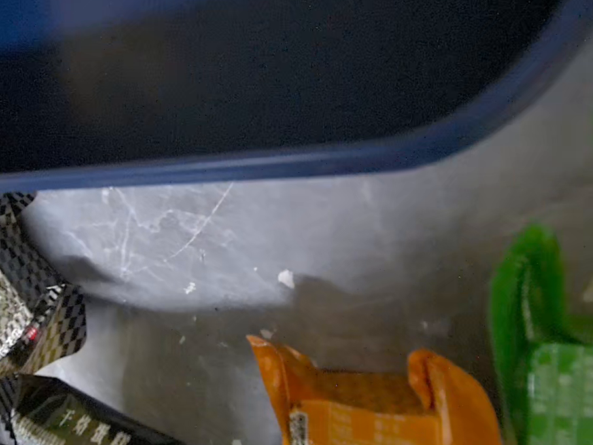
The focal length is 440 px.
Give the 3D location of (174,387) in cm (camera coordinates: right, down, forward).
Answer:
(-4.1, 5.1, 13.9)

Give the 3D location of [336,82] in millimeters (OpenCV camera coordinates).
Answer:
(8, -30, 110)

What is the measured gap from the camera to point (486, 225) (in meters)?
0.11

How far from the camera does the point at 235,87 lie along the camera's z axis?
11.6 cm

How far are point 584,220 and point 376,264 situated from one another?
0.131 ft

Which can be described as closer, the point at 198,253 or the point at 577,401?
the point at 577,401

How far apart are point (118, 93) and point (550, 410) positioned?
12.5 cm

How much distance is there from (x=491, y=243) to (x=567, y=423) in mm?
35

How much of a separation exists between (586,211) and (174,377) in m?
0.11

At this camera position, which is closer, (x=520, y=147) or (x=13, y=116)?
(x=520, y=147)

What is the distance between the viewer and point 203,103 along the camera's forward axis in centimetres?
11.9

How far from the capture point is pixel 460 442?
0.10m

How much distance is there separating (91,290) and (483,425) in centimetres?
11.9

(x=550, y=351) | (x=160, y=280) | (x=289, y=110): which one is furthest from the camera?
(x=160, y=280)

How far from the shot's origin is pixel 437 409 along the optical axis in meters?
0.10

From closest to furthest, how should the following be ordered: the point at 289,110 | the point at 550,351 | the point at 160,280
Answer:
the point at 550,351
the point at 289,110
the point at 160,280

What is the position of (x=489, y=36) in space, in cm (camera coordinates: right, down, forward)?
(3.7, -3.4, 10.2)

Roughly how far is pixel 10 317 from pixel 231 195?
8.5 centimetres

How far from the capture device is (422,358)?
10.3cm

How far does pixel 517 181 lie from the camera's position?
0.10m

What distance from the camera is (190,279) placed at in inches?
5.17

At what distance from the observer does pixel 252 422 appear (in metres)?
0.13
